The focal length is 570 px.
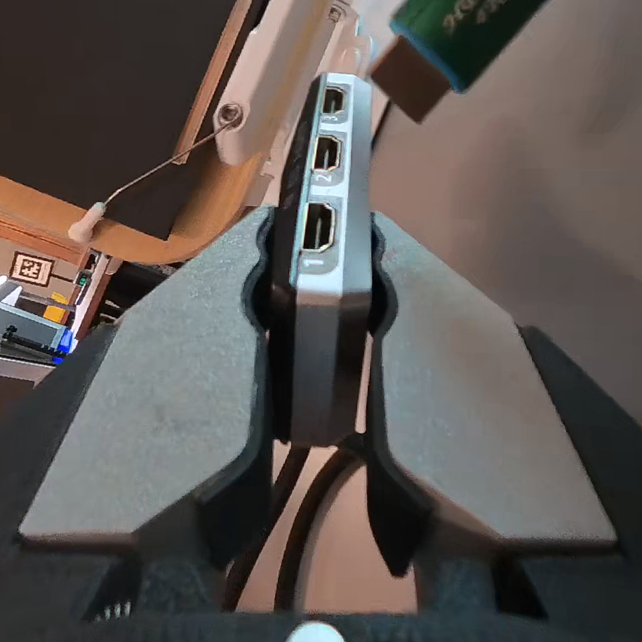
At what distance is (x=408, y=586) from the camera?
19.1cm

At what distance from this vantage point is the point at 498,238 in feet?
0.677

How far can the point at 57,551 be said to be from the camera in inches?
2.59

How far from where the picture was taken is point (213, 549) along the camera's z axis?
0.075 m

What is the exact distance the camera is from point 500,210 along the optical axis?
0.210 m

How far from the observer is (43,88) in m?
0.262

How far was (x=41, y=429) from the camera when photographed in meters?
0.078

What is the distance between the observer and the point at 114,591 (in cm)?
6.4

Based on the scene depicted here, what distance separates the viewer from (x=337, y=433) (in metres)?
0.109
